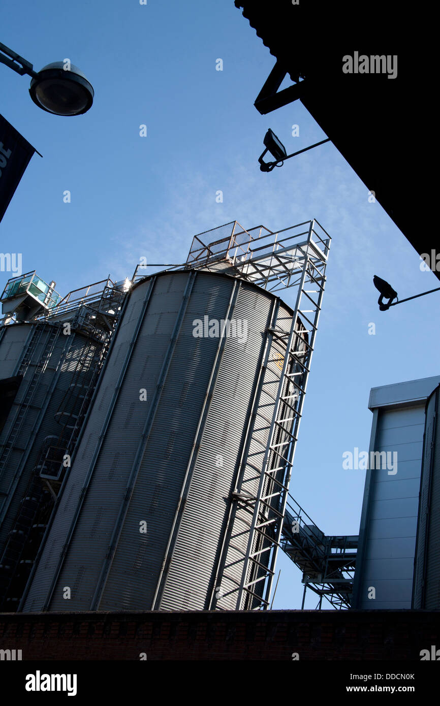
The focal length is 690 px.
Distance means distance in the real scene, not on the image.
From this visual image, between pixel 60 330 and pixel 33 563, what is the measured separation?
11734 mm

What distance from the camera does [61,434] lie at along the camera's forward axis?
2870 cm

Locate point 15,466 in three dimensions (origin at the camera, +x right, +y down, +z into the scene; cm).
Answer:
(-871, 484, 2922)

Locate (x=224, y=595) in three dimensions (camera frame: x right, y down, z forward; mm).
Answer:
(141, 7096, 20109)

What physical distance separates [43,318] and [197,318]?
16581mm

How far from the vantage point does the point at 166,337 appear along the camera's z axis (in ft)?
76.9

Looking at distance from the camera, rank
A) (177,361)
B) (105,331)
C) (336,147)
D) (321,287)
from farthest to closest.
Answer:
(105,331) → (321,287) → (177,361) → (336,147)

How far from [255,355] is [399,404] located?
48.7 feet

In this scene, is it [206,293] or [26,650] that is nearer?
[26,650]

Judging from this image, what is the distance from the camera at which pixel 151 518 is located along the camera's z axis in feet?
66.0

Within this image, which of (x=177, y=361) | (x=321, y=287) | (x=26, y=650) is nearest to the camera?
(x=26, y=650)

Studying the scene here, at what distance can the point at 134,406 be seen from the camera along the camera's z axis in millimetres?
22422

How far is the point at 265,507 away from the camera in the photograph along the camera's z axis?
22.4m

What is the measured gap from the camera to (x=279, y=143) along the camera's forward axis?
27.9 feet

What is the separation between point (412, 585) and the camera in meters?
29.7

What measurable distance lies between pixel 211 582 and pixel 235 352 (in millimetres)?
7403

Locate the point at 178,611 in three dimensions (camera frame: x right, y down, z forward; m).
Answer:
(-0.75, 4.63, 12.28)

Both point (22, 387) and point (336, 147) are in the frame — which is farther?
point (22, 387)

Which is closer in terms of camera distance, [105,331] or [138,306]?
[138,306]

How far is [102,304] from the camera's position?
33.3 m

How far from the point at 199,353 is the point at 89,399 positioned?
950 cm

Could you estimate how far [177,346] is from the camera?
23.0m
